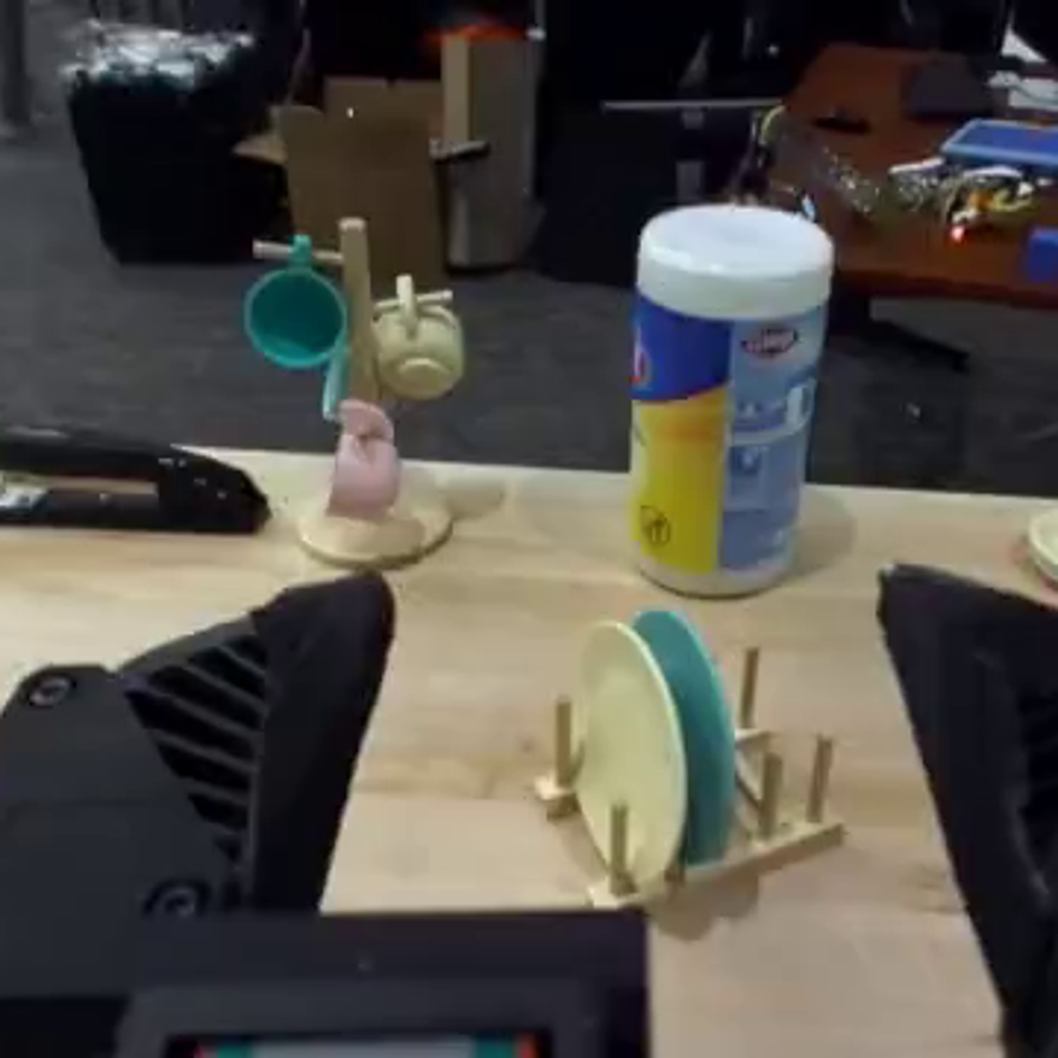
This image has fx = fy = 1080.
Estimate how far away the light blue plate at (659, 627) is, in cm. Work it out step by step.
True size ~ 10.3 cm
Opposite edges: (669, 613), (721, 854)
Size in pixels = sqrt((721 - 669)**2 + (854 - 613)**2) = 247 px
Distance = focal length * true size / size in pixels = 1080 * 10.3 / 247 = 45.0 cm
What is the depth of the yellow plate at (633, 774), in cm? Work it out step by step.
True size ~ 11.1 cm
Opposite edges: (630, 630), (630, 874)
Size in pixels = 874 - 630 = 244 px
Distance = focal length * true size / size in pixels = 1080 * 11.1 / 244 = 49.1 cm
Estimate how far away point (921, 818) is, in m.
0.531
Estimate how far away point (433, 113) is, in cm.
329.4
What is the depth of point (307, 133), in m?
3.170
